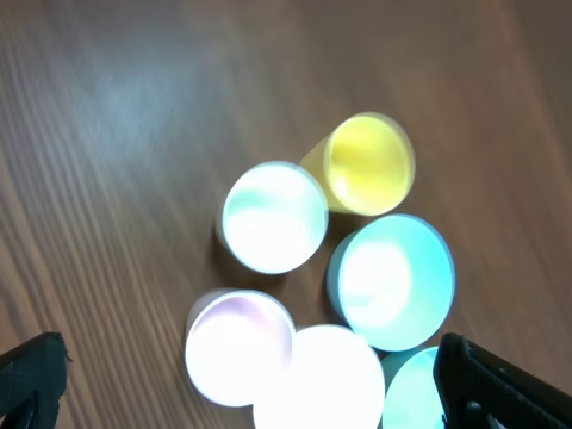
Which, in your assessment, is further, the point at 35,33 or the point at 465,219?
the point at 465,219

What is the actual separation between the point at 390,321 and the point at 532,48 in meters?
0.385

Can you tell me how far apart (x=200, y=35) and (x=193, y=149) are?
0.107 m

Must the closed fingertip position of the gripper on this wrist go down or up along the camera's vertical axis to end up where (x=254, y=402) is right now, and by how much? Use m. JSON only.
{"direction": "down", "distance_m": 0.094}

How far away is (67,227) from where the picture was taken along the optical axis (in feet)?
0.974

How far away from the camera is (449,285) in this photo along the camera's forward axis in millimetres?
372

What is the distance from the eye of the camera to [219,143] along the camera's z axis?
34.8 cm

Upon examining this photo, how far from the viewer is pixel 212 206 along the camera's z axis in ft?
1.120

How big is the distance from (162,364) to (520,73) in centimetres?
51.7

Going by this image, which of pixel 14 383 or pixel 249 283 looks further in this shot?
pixel 249 283

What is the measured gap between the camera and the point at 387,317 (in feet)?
1.281

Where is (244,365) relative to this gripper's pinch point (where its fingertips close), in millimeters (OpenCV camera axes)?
(-20, 73, 177)

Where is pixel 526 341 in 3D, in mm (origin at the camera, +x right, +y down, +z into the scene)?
(275, 146, 466)

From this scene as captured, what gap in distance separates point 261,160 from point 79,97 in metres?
0.165

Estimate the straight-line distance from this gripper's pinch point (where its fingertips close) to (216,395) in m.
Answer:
0.182

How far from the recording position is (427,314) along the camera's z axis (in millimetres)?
375

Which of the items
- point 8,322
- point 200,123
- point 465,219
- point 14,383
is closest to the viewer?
point 14,383

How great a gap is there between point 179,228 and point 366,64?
256mm

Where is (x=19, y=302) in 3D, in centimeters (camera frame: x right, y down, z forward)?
(-20.6, 6.8, 28.2)

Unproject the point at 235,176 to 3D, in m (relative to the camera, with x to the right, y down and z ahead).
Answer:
(-0.047, -0.034, 0.351)

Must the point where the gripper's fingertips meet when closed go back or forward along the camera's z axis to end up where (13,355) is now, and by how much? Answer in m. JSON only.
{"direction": "back", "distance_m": 0.021}

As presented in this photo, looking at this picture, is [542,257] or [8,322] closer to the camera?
[8,322]

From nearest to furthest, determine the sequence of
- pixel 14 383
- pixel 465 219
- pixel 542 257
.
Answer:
pixel 14 383
pixel 465 219
pixel 542 257

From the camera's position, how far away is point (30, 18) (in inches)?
11.67

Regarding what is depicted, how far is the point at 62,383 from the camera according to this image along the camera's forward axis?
3.57 inches

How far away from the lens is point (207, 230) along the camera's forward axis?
33.9cm

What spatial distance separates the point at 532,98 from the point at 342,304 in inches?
14.62
